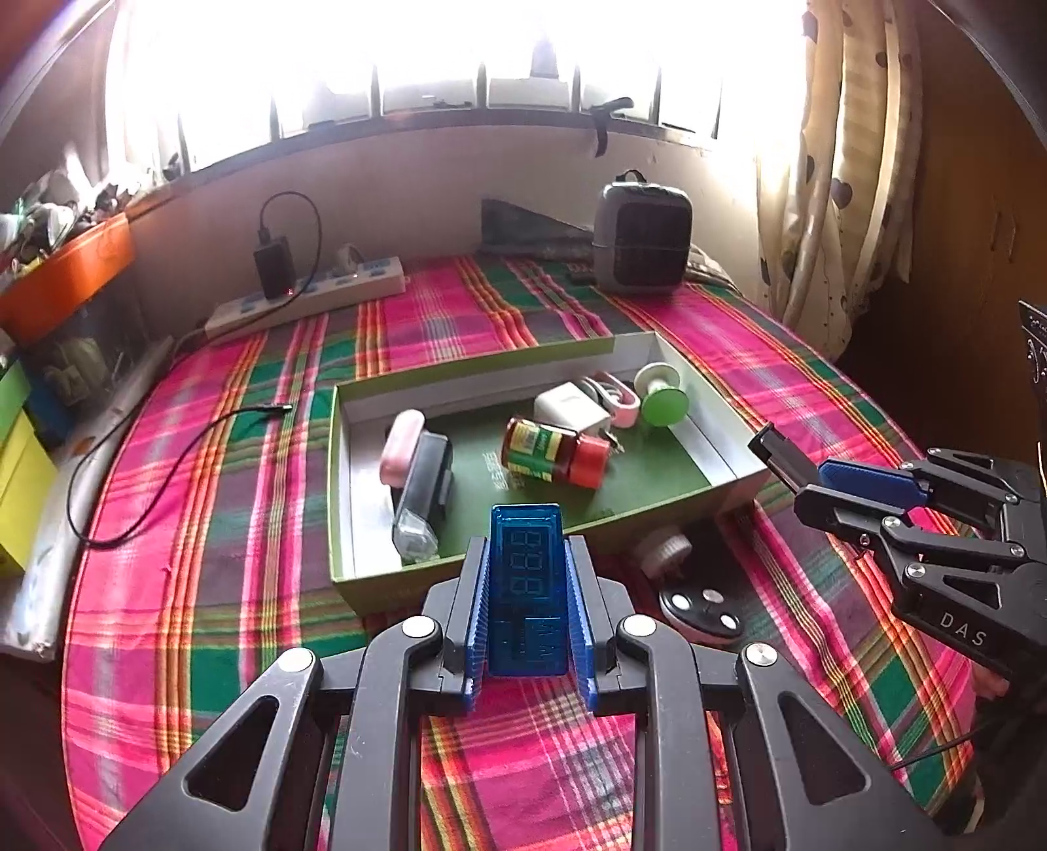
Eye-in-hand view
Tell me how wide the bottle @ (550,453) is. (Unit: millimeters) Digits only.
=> 30
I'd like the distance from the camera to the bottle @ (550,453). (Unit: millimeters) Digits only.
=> 213
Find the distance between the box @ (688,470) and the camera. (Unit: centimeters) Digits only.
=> 24.2
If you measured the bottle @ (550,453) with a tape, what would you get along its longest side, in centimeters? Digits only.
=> 5.7
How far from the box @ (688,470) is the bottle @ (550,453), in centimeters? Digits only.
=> 9.6
